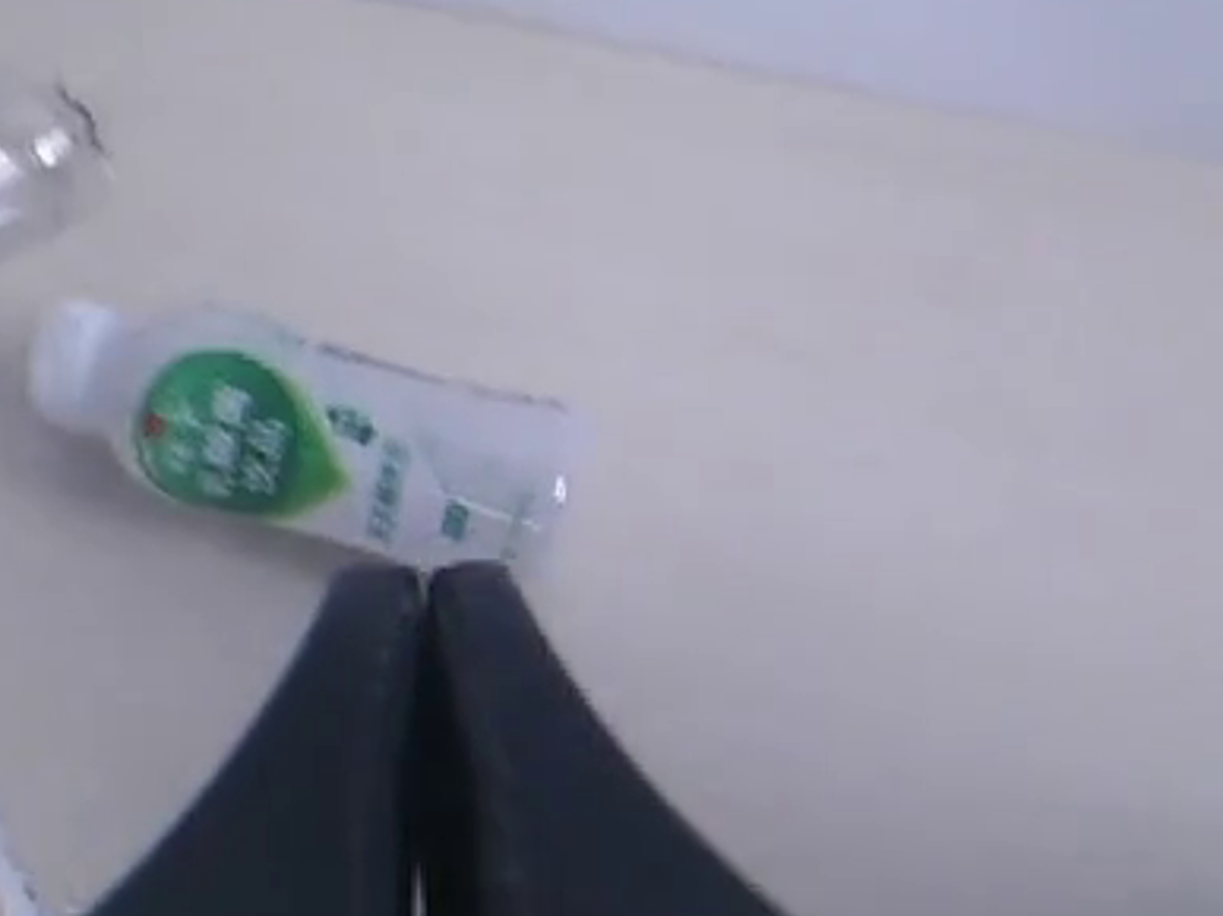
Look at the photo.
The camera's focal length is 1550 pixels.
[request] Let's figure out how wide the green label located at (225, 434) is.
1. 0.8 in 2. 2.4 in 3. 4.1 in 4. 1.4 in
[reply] 2. 2.4 in
